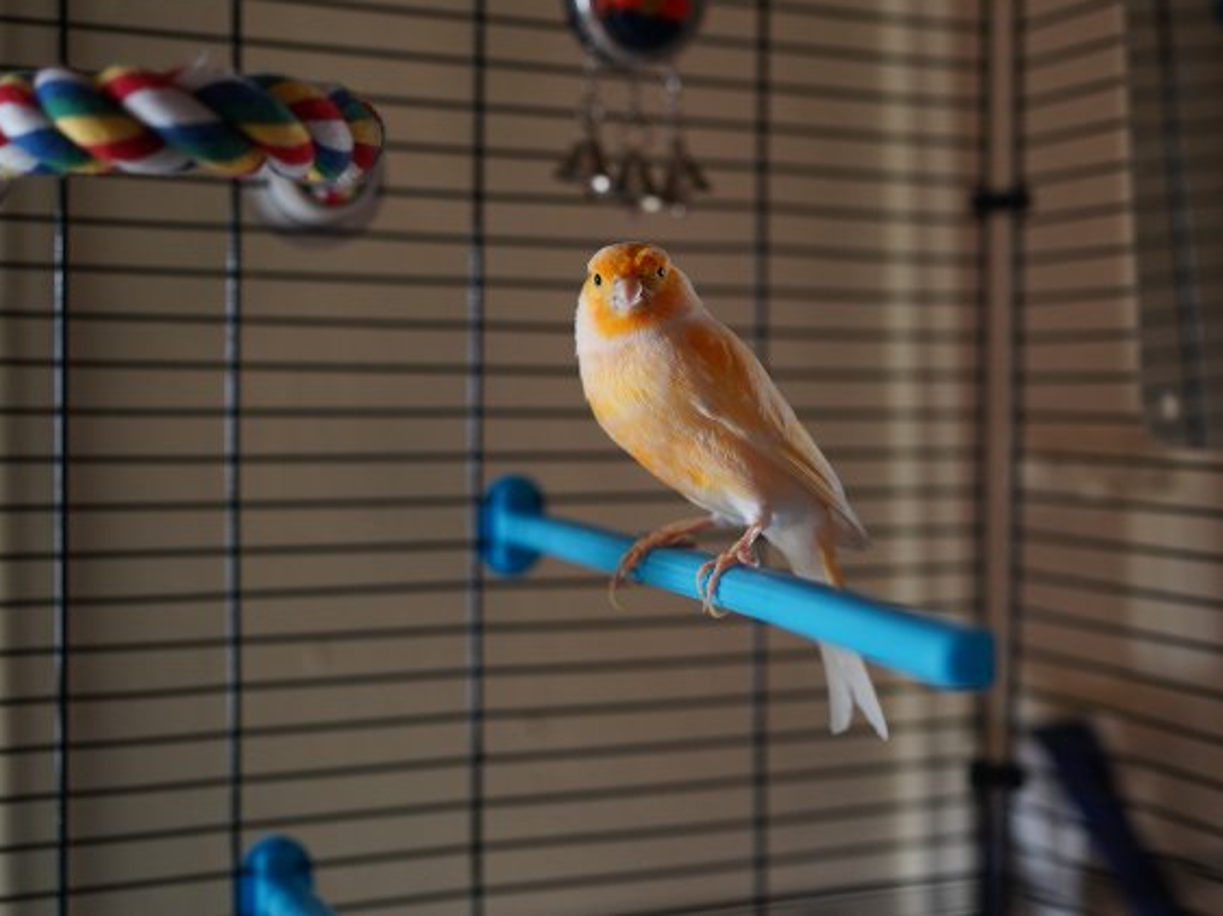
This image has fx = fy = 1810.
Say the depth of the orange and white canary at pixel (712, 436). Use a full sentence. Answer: Relative to the camera, the orange and white canary at pixel (712, 436) sits at a depth of 0.441 m.
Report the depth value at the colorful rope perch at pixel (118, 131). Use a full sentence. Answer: The scene depth at the colorful rope perch at pixel (118, 131) is 0.415 m.
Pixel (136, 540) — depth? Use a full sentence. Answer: Relative to the camera, pixel (136, 540) sits at a depth of 0.640 m.
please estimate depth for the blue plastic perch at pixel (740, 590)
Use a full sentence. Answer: The estimated depth of the blue plastic perch at pixel (740, 590) from the camera is 0.438 m.
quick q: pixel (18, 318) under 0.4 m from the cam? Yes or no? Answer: no
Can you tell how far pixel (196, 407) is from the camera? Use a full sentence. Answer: From where the picture was taken, pixel (196, 407) is about 0.640 m away.
